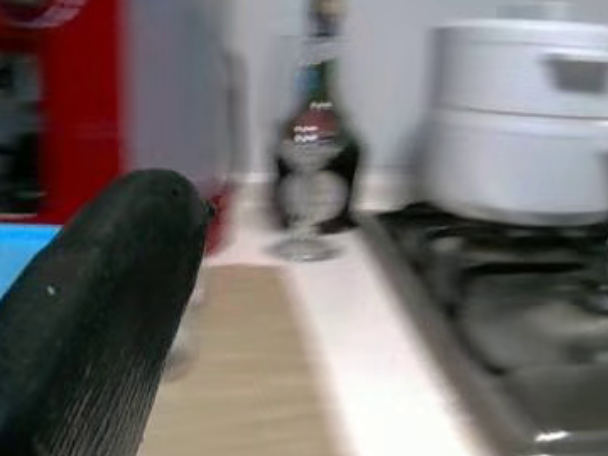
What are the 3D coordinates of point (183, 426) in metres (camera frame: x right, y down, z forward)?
(-0.056, 0.093, 0.336)

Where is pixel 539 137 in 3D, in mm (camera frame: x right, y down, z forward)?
(191, -73, 532)

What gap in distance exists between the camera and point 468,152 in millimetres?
561

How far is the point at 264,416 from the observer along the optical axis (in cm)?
34.6

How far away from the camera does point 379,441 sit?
330 millimetres

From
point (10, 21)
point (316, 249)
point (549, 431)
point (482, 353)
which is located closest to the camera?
point (549, 431)

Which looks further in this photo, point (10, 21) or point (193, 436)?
point (10, 21)

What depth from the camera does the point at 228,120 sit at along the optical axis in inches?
23.79

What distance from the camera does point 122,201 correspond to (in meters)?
0.083

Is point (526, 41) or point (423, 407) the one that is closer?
point (423, 407)

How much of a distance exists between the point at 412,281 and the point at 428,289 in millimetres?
23

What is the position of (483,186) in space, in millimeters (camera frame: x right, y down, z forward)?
(150, -35, 556)

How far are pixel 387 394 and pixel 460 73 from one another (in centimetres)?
30.2

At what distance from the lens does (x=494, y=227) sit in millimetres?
578

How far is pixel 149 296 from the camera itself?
81mm

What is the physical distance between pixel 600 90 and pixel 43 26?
1.424 ft

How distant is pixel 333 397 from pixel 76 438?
31.1cm

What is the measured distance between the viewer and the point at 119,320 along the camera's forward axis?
7.2cm

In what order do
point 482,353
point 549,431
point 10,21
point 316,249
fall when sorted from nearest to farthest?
1. point 549,431
2. point 482,353
3. point 10,21
4. point 316,249

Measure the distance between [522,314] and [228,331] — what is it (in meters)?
0.191

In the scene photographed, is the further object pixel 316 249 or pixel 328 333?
pixel 316 249

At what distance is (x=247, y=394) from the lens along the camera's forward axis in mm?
368

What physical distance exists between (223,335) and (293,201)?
23.6 cm
